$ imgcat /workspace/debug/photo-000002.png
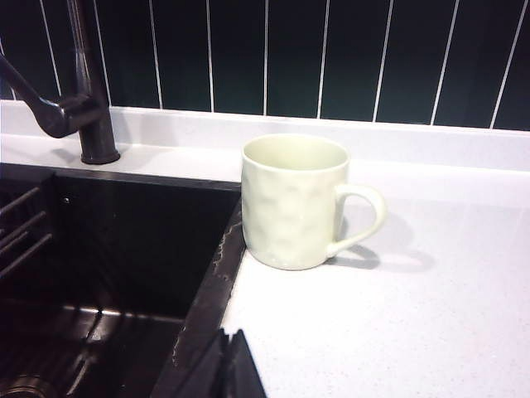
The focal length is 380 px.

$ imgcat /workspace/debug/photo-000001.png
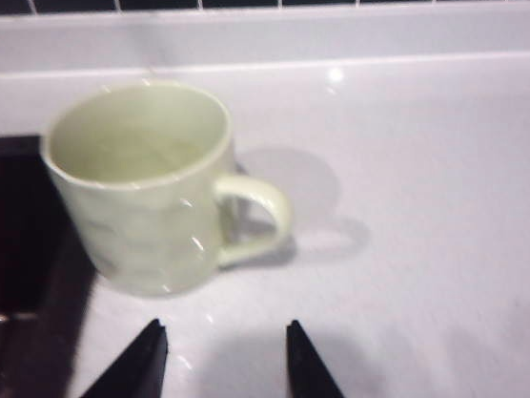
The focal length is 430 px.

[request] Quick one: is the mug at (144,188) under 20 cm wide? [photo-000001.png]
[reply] Yes.
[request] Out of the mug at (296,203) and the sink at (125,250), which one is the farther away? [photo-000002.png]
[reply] The sink is more distant.
